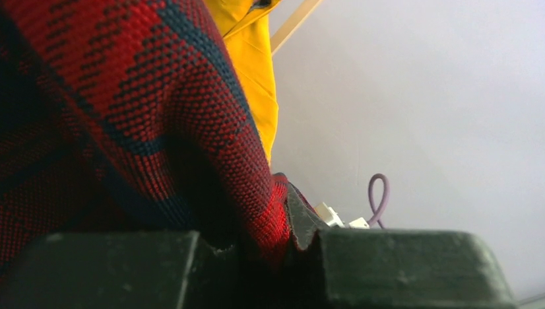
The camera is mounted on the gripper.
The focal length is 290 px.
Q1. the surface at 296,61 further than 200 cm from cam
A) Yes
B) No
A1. B

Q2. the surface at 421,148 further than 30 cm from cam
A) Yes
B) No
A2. A

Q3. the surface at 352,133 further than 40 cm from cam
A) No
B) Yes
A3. B

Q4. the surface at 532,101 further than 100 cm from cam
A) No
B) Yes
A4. A

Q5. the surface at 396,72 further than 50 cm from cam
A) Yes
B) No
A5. A

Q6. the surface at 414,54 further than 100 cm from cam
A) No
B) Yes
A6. A

